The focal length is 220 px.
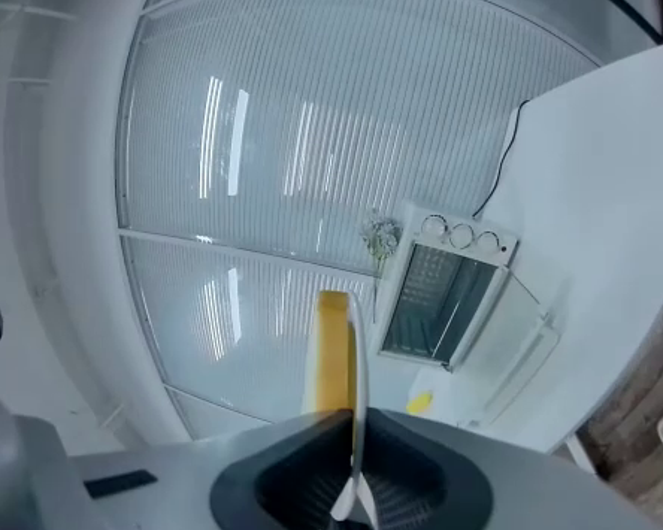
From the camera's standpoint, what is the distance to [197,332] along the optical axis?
3.355 ft

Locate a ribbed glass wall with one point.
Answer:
(321, 112)

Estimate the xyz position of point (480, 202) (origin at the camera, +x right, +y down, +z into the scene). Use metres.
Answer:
(0.465, -0.213, 0.627)

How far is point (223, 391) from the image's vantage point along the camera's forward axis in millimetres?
1148

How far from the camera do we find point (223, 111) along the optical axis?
2.250 ft

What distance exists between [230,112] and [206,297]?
2.398 ft

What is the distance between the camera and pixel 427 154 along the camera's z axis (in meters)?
0.620

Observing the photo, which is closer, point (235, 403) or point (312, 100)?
point (312, 100)

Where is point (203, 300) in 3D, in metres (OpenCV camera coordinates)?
(-0.576, 0.148, 0.948)

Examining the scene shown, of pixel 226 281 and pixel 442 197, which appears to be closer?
pixel 442 197

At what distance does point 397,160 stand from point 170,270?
3.365 ft

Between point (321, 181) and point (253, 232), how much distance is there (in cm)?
30.2

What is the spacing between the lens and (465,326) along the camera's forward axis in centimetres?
50.6

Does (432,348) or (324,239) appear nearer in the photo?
(432,348)

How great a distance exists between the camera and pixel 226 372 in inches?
42.57

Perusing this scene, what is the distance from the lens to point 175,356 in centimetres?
113.4

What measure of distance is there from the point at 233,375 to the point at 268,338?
38.2 centimetres

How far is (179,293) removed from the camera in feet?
3.166
